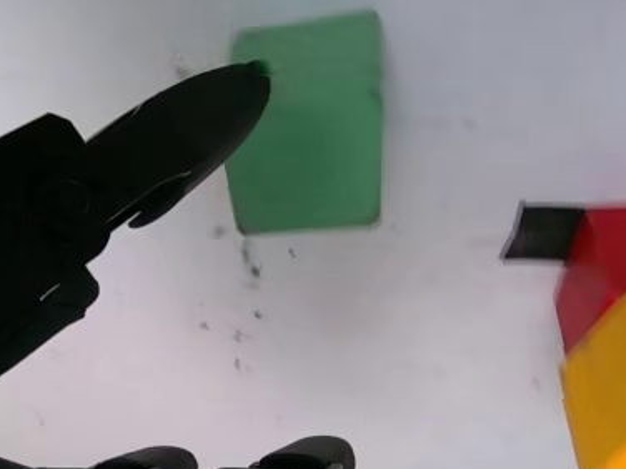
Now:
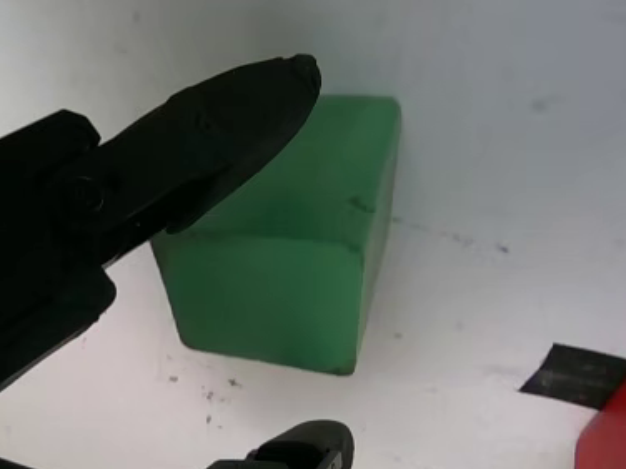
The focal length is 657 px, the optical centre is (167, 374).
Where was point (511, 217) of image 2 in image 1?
[474, 94]
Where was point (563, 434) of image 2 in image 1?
[542, 296]
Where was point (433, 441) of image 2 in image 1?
[436, 331]
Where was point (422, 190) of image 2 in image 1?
[403, 84]
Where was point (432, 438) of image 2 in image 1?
[434, 328]
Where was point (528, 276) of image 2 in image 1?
[493, 146]
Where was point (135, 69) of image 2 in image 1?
[171, 21]
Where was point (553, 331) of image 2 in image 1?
[519, 193]
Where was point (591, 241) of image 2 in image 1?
[536, 103]
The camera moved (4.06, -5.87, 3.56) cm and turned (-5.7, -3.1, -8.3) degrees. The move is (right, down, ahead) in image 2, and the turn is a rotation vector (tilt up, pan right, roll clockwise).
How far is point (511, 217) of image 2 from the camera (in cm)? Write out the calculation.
Same point in image 1: (474, 94)
Lens distortion: small
Without the rotation = (474, 94) rotated by (5.7, 3.1, 8.3) degrees = (580, 58)
Parallax in y = 58 - 217 = -159 px
Pixels from centre = 58 - 374 = -316 px
Depth = (focal length * move down - pixels from centre * move ahead) / parallax = (657 * (-5.87) - (-316) * 3.56) / (-159) = (-3856.59 - (-1124.96)) / (-159) = -2731.63 / (-159) = 17.2 cm
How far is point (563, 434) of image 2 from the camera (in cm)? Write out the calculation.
Same point in image 1: (542, 296)
Lens distortion: small
Without the rotation = (542, 296) rotated by (5.7, 3.1, 8.3) degrees = (609, 286)
Parallax in y = 286 - 434 = -148 px
Pixels from centre = 286 - 374 = -88 px
Depth = (focal length * move down - pixels from centre * move ahead) / parallax = (657 * (-5.87) - (-88) * 3.56) / (-148) = (-3856.59 - (-313.28)) / (-148) = -3543.31 / (-148) = 23.9 cm
